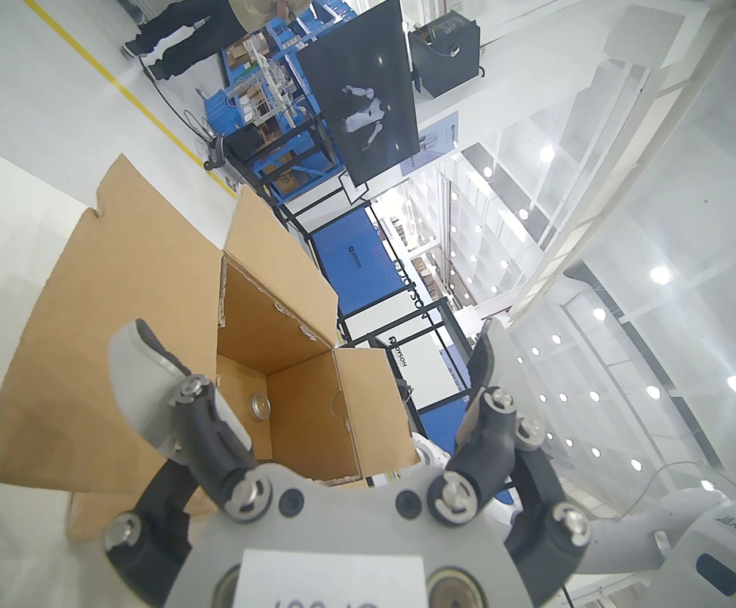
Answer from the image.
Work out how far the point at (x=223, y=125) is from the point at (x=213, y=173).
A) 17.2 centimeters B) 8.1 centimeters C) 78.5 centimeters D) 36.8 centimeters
C
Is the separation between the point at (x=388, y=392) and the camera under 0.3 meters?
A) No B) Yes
A
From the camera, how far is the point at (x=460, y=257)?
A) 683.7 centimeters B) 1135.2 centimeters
A
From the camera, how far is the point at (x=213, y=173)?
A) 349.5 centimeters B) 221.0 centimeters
B
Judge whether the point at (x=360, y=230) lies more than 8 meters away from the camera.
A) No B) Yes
A
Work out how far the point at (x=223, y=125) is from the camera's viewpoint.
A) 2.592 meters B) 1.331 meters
A
